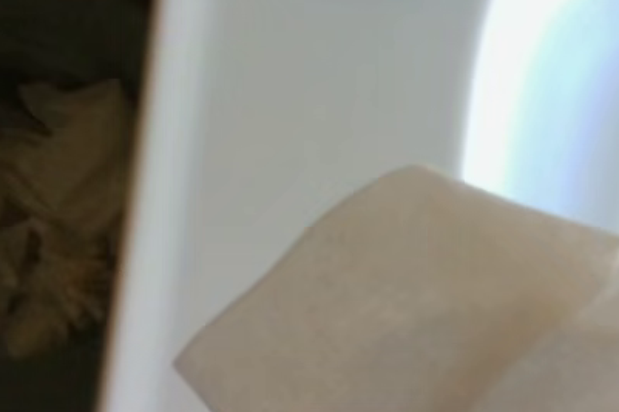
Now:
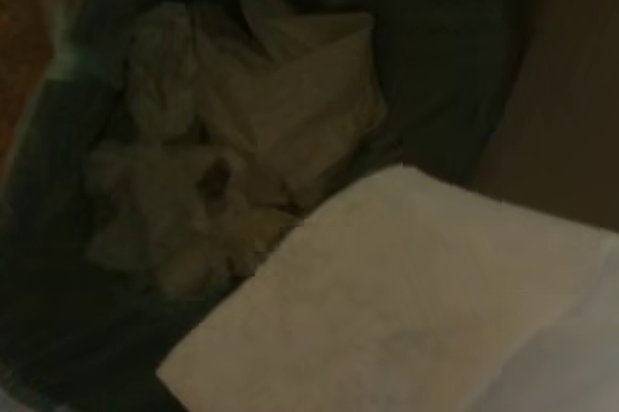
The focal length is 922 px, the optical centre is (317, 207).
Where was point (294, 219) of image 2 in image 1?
[104, 265]
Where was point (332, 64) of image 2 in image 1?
[97, 125]
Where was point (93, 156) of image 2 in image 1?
out of view
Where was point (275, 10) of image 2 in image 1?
[49, 96]
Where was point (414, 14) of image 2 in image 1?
[127, 63]
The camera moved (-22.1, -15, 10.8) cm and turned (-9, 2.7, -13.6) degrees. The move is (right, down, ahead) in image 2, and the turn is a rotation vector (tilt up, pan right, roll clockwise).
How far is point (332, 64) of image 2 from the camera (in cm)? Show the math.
Same point in image 1: (97, 125)
Lens distortion: small
Corrected for the turn = (97, 125) rotated by (9, -2.7, 13.6) degrees = (87, -83)
Disparity in x = 87 − 332 = -245 px
Pixels from centre = 87 − 317 = -230 px
Depth = (focal length × move right − pixels from centre × move ahead) / disparity = (922 × (-22.1) − (-230) × 10.8) / (-245) = (-20376.2 − (-2484)) / (-245) = -17892.2 / (-245) = 73.0 cm
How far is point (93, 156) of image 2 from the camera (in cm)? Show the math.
Same point in image 1: out of view, so can't triangulate
Depth ≈ 72.0 cm
